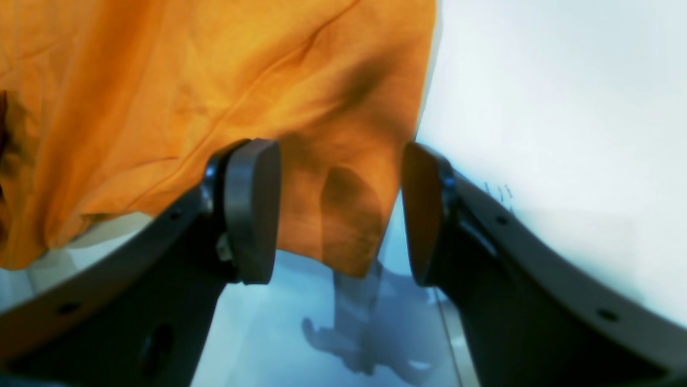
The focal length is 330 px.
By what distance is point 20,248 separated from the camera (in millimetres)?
210

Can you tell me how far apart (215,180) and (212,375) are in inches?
7.28

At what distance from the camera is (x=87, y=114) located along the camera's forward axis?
0.605ft

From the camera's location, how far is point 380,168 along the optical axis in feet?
0.46

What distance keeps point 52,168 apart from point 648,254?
0.962 ft

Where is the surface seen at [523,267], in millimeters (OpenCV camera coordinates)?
(34, 14, 62)

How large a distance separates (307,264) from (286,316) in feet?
0.11

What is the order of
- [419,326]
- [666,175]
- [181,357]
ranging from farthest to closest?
[419,326], [666,175], [181,357]

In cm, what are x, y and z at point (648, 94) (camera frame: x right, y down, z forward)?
(9.9, -3.2, 10.7)

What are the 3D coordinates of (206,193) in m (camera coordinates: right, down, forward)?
(-0.035, 0.000, 0.082)

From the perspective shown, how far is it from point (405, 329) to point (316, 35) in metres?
0.14

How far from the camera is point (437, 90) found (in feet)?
0.44

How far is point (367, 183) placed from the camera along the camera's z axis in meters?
0.15

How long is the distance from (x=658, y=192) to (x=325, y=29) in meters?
0.14

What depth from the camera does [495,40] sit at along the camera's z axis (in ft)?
0.40

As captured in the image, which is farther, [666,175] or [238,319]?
[238,319]

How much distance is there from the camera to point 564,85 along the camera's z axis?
116 mm

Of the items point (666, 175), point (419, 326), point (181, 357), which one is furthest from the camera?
point (419, 326)

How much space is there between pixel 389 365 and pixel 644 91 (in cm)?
14.7

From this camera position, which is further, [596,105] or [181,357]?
[596,105]

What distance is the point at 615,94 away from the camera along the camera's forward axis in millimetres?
110

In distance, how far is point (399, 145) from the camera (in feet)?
0.44

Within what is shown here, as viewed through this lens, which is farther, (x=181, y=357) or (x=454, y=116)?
(x=454, y=116)
